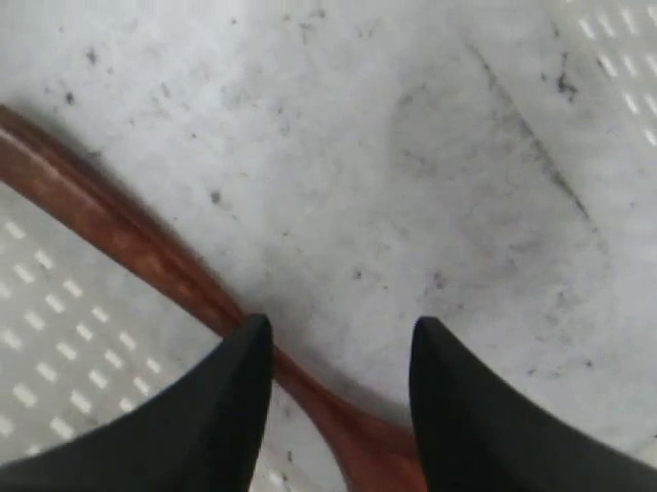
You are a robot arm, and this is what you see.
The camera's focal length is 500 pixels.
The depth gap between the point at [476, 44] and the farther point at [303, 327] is 24 millimeters.
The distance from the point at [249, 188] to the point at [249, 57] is 30 millimeters.
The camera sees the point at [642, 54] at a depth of 112 millimeters.
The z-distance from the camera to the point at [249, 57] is 112 millimeters.
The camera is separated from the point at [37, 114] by 115 millimeters.
